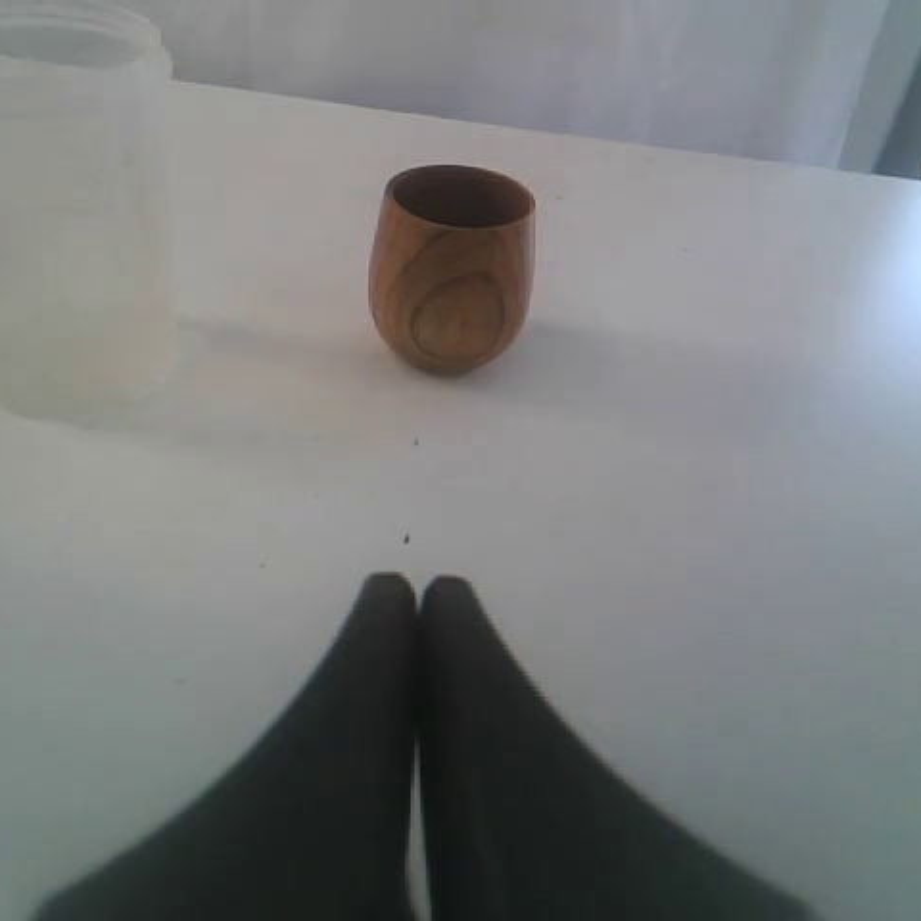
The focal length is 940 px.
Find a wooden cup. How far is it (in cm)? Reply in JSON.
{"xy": [449, 265], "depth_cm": 38.8}
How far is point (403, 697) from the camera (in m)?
0.089
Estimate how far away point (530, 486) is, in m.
0.379
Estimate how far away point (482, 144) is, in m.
0.685
